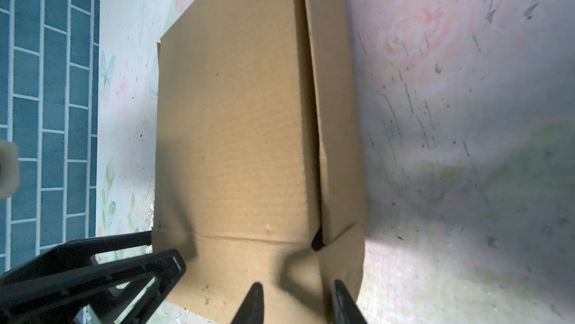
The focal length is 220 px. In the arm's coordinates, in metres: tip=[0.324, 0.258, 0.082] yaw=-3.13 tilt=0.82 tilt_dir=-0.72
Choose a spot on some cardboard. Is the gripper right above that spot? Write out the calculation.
Cardboard: at (261, 203)
Where the gripper would land: (296, 290)
Offset right in the image ≈ -0.019 m
Offset up in the image ≈ 0.035 m
Image right, in the arm's axes = (cos(yaw), sin(yaw)) = (cos(-3.13), sin(-3.13)) = (-1.000, -0.012)
Image up, in the arm's axes = (-sin(yaw), cos(yaw)) = (0.012, -1.000)
Move = offset right * image right + offset up * image up = -0.019 * (-1.000, -0.012) + 0.035 * (0.012, -1.000) = (0.019, -0.035) m
Target = tip + move = (0.324, 0.258) + (0.019, -0.035) = (0.343, 0.223) m
Distance to move = sqrt(0.019^2 + (-0.035)^2) = 0.040 m
Lined up (within 0.02 m)? 0.040 >= 0.02, so no
